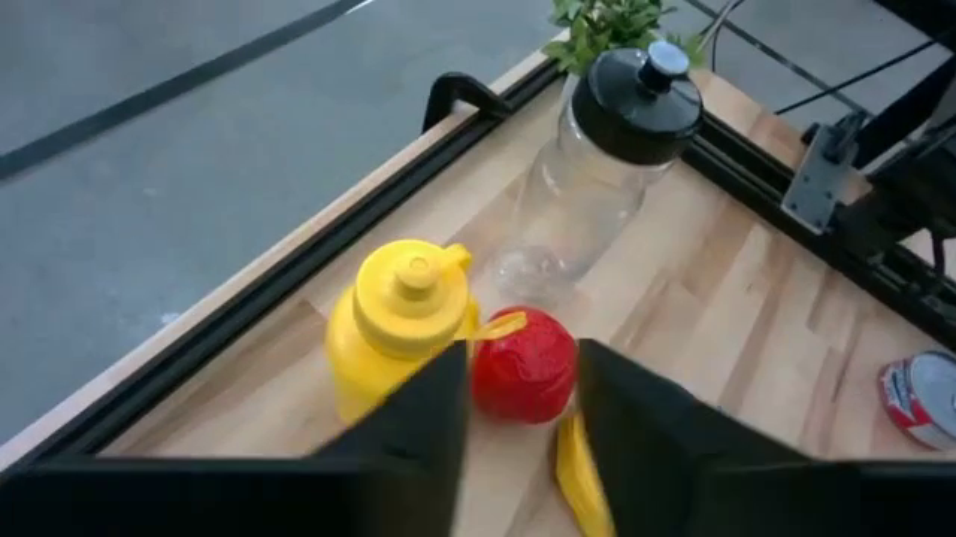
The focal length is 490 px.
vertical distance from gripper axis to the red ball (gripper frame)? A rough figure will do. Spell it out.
down by four inches
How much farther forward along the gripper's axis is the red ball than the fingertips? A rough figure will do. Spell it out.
seven inches
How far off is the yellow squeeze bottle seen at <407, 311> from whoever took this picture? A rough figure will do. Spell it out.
seven inches
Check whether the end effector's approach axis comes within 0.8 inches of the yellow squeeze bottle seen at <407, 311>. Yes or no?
no
